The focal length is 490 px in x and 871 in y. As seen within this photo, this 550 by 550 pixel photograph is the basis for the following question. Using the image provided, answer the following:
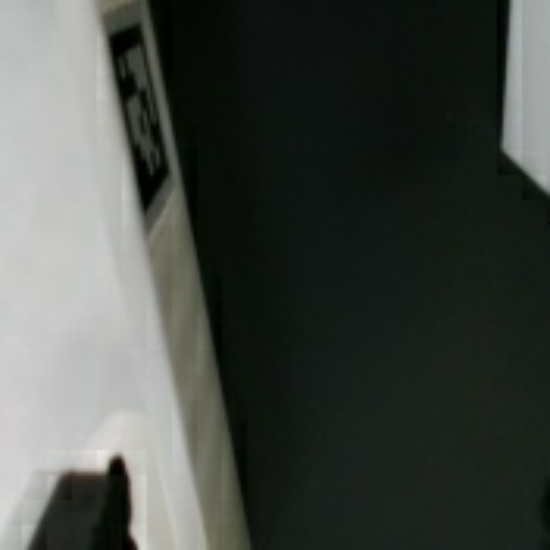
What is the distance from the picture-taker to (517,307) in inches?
5.10

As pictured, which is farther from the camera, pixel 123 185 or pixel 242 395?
pixel 242 395

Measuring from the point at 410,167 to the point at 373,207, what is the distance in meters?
0.01

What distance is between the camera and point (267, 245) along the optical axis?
0.13 metres

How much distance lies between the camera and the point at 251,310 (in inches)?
5.16

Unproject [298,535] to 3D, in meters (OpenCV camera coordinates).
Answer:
(0.007, 0.042, 0.144)

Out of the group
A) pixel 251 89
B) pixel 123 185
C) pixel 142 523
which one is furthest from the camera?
pixel 142 523

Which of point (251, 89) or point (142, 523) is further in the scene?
point (142, 523)

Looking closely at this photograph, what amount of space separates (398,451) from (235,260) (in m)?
0.06

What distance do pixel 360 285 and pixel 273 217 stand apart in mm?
25

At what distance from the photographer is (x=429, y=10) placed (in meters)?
0.12

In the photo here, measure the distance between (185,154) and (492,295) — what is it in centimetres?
8.2

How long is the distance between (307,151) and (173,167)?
33mm

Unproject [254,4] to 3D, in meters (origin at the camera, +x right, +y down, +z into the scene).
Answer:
(-0.005, -0.036, 0.116)

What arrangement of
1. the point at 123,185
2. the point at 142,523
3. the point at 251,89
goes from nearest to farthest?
the point at 123,185, the point at 251,89, the point at 142,523

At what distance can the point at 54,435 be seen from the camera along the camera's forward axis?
0.452 feet

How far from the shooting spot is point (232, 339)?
13.3 centimetres

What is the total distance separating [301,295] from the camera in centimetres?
13.0

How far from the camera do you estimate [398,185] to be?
12.4cm

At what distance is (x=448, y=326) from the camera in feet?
0.43

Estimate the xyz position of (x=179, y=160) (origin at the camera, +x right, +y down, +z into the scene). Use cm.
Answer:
(-2.4, -1.6, 12.4)

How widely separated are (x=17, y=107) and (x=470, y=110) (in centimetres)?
11.0

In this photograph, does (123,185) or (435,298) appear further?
(435,298)
